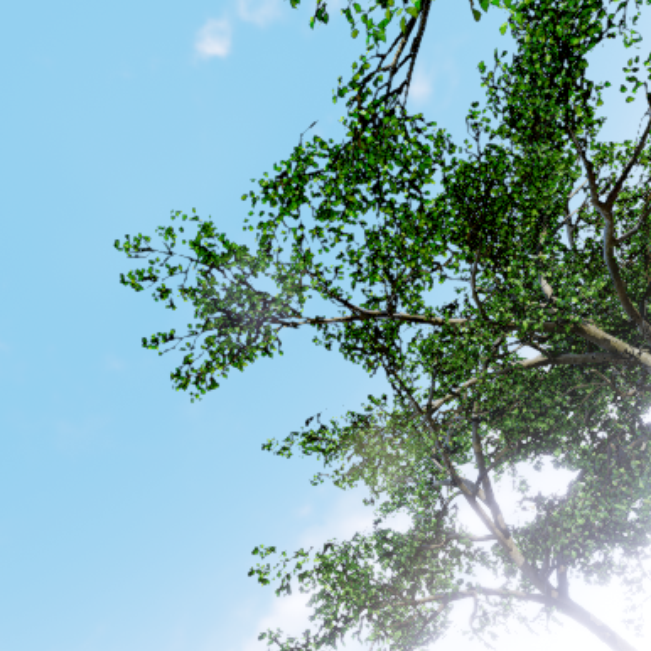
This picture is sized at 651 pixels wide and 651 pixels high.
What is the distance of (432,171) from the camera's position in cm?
1628

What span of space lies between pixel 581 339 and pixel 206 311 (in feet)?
43.6

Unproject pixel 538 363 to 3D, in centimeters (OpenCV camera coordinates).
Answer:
(715, 138, 1808)

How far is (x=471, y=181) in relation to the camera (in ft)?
53.6

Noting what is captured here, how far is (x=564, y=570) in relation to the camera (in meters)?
18.1

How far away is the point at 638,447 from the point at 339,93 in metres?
16.7

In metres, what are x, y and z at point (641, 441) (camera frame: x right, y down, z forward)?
(9.95, 3.72, 16.69)

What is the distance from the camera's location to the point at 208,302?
47.2 feet

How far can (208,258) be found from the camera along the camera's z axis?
14418 millimetres

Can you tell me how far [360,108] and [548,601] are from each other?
16.5 metres

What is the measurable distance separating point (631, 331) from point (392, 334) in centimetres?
859

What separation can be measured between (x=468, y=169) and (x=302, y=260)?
723 centimetres

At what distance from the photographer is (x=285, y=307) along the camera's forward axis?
15080 millimetres

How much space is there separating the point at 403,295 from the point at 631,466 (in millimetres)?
8283

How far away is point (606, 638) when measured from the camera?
16.4 m

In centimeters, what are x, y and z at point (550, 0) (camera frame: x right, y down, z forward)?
(439, -621, 1144)

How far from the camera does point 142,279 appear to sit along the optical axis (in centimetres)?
1485

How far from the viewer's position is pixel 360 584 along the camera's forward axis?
44.0 ft
